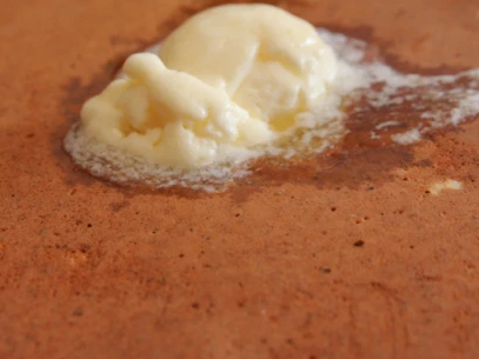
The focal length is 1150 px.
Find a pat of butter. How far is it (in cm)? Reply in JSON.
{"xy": [214, 88], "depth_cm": 19.6}
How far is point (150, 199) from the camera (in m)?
0.19
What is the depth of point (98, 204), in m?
0.19
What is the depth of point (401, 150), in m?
0.20
